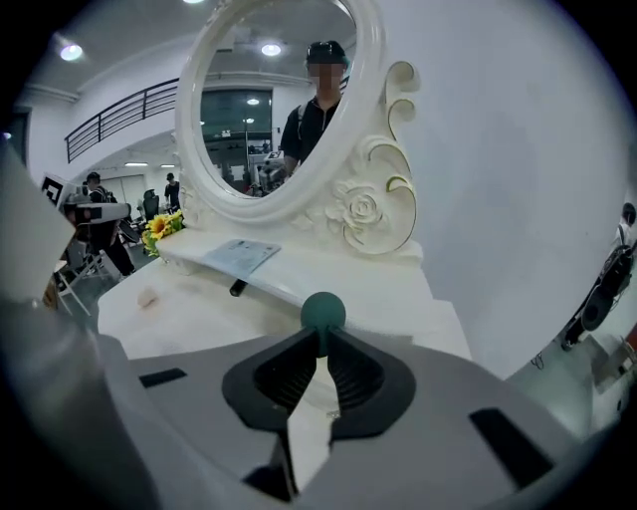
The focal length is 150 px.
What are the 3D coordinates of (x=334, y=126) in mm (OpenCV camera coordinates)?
(17, -185, 180)

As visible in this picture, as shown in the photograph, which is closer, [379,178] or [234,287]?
[379,178]

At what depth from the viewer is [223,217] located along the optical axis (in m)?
0.335

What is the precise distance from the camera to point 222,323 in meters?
0.241

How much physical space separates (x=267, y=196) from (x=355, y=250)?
195mm

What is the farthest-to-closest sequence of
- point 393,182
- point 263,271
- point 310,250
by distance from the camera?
point 310,250 > point 263,271 > point 393,182

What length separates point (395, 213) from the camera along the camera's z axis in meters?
0.212

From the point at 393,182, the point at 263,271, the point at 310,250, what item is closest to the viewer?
the point at 393,182

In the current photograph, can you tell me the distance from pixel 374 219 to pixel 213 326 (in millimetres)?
343

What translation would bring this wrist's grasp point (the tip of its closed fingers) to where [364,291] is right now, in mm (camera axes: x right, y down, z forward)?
(66, 0, 99)

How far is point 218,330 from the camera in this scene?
22.8cm

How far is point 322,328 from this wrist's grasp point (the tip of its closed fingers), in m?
0.010

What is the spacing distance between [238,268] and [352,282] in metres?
0.191

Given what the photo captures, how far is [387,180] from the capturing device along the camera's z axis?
0.200 metres

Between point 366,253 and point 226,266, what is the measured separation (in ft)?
0.822

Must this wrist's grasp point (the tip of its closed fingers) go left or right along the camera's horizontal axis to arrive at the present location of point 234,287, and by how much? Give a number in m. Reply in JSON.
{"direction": "left", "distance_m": 0.191}

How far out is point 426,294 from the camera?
19.3 centimetres

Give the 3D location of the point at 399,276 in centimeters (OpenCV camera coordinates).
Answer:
(12.6, 3.7, 23.1)

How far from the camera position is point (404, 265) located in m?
0.244

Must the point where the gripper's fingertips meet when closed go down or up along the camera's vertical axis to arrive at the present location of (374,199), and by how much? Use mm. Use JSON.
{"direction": "up", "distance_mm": 134}

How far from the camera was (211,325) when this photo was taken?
234 mm

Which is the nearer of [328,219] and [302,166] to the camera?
[302,166]

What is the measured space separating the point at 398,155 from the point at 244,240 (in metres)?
0.351

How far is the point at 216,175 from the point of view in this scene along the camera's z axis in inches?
13.26

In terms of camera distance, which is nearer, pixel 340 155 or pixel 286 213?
pixel 340 155

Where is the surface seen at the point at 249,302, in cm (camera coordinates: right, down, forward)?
(-15.6, 10.3, 29.3)

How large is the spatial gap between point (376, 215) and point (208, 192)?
0.391 meters
